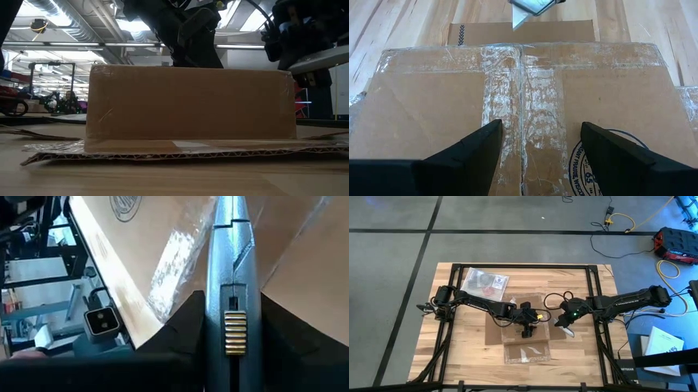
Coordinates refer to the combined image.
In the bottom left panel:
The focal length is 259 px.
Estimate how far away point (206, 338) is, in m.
0.077
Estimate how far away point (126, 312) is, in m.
0.402
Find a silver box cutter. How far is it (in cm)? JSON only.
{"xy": [228, 268], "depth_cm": 8.1}
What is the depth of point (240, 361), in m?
0.072
